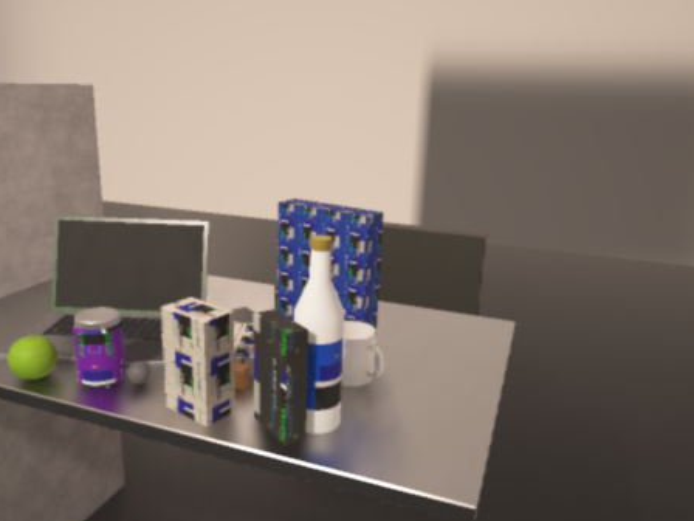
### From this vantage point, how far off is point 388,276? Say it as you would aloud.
two hundred eighty-five centimetres

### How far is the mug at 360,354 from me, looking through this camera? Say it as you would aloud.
one hundred seven centimetres

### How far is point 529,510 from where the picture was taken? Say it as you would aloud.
one hundred ninety-nine centimetres

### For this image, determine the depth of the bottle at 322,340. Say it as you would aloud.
eighty-nine centimetres

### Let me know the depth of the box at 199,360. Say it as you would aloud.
ninety-one centimetres

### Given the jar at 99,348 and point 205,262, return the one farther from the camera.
point 205,262

